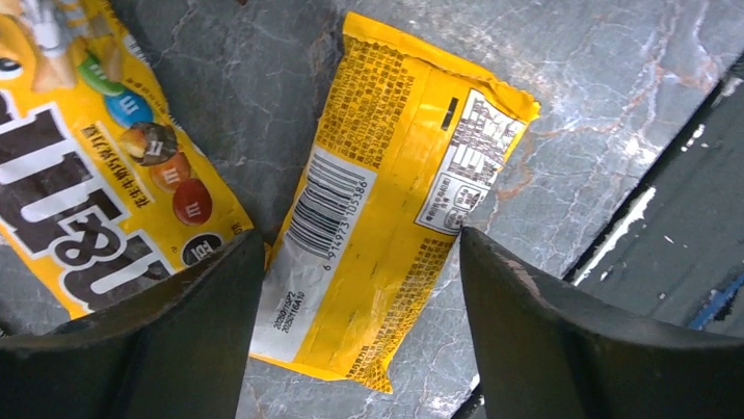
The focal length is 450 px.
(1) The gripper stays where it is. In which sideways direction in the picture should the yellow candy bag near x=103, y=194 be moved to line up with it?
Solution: right
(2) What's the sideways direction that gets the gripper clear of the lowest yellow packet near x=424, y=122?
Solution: left
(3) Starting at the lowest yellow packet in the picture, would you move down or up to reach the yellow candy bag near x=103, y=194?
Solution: down
